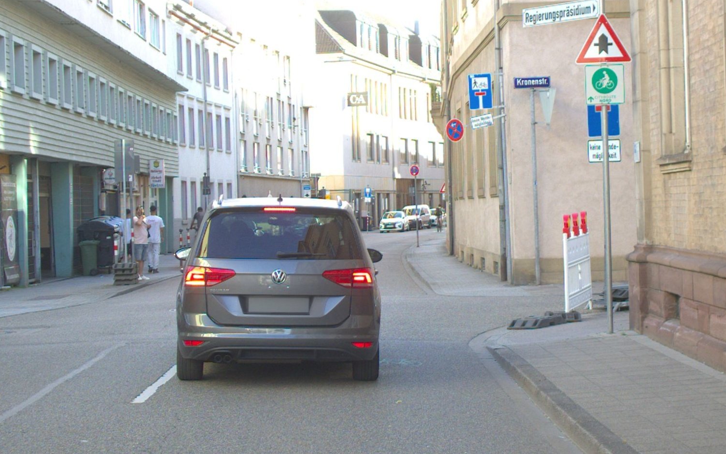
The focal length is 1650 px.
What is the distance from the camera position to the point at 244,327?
1361cm

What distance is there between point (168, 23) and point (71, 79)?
22.3m

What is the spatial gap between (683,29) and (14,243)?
22581 millimetres

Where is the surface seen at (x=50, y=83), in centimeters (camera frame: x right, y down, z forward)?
(-728, -331, 3842)

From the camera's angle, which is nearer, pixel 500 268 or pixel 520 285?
pixel 520 285

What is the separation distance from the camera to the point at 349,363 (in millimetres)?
13731

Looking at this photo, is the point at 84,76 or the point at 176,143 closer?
the point at 84,76

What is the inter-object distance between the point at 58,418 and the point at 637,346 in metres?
6.60

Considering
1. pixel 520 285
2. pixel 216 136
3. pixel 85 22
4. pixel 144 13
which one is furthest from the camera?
pixel 216 136

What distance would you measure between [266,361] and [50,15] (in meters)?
26.5

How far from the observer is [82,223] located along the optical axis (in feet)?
144

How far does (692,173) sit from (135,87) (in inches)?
1462

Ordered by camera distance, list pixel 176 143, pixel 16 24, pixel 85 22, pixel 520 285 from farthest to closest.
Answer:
pixel 176 143
pixel 85 22
pixel 16 24
pixel 520 285

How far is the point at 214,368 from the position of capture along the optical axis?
13734 millimetres

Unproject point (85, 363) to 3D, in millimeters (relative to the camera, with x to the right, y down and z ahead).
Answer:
(-2734, 1337, 16222)

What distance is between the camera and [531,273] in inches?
1166

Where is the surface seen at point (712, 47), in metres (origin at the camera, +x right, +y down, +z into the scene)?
(3.06, -1.57, 14.58)

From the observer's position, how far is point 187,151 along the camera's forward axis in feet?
210

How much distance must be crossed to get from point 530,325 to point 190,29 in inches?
1918

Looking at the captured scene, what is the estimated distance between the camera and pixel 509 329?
67.5 ft

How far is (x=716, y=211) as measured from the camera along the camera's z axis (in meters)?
14.6

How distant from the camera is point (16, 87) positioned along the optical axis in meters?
34.7

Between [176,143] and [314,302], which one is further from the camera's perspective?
[176,143]
